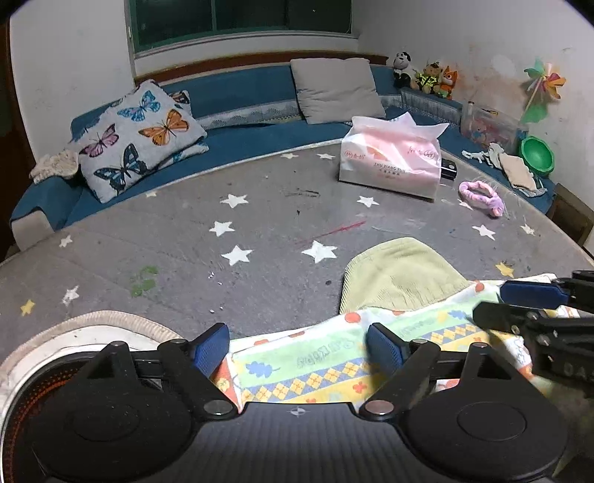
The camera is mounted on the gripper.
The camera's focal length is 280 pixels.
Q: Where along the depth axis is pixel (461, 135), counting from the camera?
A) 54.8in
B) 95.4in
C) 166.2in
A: A)
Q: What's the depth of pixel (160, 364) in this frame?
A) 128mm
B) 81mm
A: B)
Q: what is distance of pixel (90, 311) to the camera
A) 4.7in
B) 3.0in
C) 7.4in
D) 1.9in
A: C)
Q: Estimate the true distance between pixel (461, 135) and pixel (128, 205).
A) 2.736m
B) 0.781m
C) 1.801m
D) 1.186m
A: C)
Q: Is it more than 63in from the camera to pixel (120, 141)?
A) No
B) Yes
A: A)
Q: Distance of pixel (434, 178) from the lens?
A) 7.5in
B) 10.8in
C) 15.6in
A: B)
